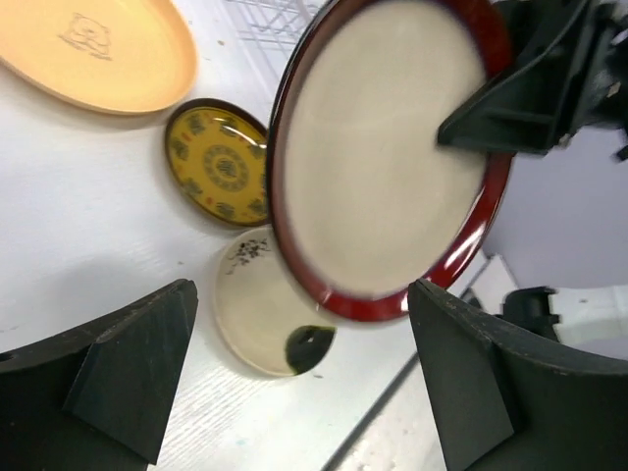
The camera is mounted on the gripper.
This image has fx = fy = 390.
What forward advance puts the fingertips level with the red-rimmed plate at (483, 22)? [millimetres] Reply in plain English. The remaining forward travel before the fingers are even with the red-rimmed plate at (483, 22) is 161mm.
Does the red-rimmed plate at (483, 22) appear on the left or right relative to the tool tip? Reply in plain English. To bring the tool in line with the red-rimmed plate at (483, 22), nudge it right.
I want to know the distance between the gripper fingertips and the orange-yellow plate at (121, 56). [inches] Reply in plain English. The distance from the fingertips to the orange-yellow plate at (121, 56) is 13.9in.
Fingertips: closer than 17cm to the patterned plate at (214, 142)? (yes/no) No
